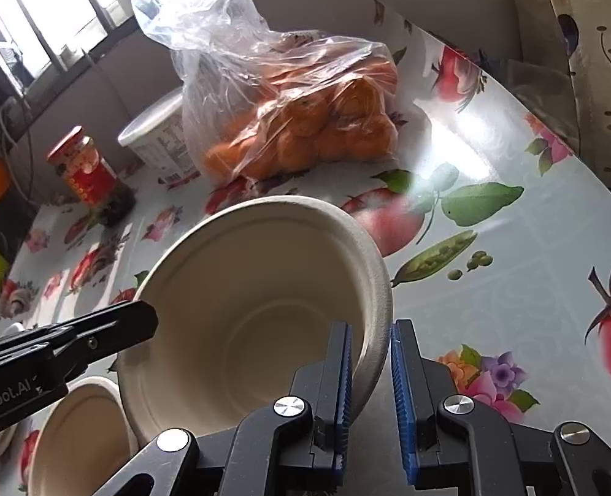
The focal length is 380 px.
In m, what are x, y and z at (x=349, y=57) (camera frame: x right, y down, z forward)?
(0.034, -0.165, 0.297)

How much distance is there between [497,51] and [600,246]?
491 millimetres

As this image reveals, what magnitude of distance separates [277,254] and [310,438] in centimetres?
12.5

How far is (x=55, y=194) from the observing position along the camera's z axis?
65.2 centimetres

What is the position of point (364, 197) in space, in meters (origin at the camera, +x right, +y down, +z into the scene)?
(0.042, -0.037, 0.270)

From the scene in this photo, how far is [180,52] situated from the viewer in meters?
0.316

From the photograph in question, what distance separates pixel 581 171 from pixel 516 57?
0.462m

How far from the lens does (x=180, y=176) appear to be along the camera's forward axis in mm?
448

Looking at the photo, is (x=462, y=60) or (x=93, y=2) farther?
(x=93, y=2)

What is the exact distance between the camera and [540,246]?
6.79 inches

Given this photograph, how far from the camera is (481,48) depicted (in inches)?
19.14

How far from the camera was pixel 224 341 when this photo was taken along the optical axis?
19.9cm

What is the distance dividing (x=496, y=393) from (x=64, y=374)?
171mm

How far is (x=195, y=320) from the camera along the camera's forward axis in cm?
19.5

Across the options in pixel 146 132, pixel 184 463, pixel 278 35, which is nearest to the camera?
pixel 184 463

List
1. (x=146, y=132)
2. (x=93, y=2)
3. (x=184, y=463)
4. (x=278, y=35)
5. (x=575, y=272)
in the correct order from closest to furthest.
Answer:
(x=184, y=463)
(x=575, y=272)
(x=278, y=35)
(x=146, y=132)
(x=93, y=2)

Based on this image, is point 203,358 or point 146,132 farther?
point 146,132

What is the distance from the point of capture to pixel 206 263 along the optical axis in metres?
0.200

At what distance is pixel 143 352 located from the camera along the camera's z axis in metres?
0.167

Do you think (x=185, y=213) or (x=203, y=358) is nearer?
(x=203, y=358)

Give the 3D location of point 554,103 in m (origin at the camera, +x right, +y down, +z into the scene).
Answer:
(0.332, -0.198, 0.403)

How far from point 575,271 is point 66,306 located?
1.669 feet

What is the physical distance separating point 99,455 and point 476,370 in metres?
0.225
